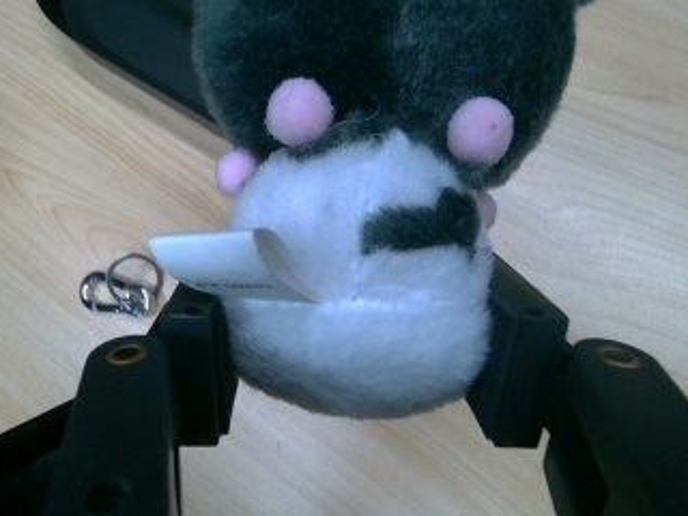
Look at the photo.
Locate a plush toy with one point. (375, 267)
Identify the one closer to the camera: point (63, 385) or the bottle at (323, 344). I don't see a bottle.
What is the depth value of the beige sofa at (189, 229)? The camera can't see the beige sofa from here.
